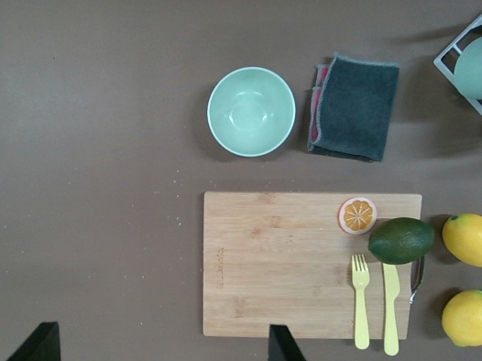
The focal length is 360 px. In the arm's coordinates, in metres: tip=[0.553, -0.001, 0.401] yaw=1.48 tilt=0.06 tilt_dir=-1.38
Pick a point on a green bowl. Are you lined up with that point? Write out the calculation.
Green bowl: at (250, 108)
Where the gripper would land: (196, 207)
Gap right in the picture ≈ 0.082 m
Gap up in the picture ≈ 0.150 m
Picture right, in the arm's axes = (cos(yaw), sin(yaw)) = (cos(1.48), sin(1.48)) = (0.091, 0.996)
Picture up, in the arm's axes = (-sin(yaw), cos(yaw)) = (-0.996, 0.091)
Move = gap right * picture right + gap up * picture up = 0.082 * (0.091, 0.996) + 0.150 * (-0.996, 0.091) = (-0.142, 0.095) m
New position = tip + move = (0.553, -0.001) + (-0.142, 0.095) = (0.411, 0.094) m
Length of the move = sqrt((-0.142)^2 + 0.095^2) = 0.171 m
Lined up (within 0.02 m)? 0.171 >= 0.02, so no
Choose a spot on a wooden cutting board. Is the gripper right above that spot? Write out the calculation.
Wooden cutting board: at (277, 248)
Where the gripper would land: (196, 207)
Gap right in the picture ≈ 0.125 m
Gap up in the picture ≈ -0.064 m
Picture right, in the arm's axes = (cos(yaw), sin(yaw)) = (cos(1.48), sin(1.48)) = (0.091, 0.996)
Picture up, in the arm's axes = (-sin(yaw), cos(yaw)) = (-0.996, 0.091)
Move = gap right * picture right + gap up * picture up = 0.125 * (0.091, 0.996) + (-0.064) * (-0.996, 0.091) = (0.075, 0.119) m
New position = tip + move = (0.553, -0.001) + (0.075, 0.119) = (0.628, 0.118) m
Length of the move = sqrt(0.075^2 + 0.119^2) = 0.141 m
Lined up (within 0.02 m)? 0.141 >= 0.02, so no
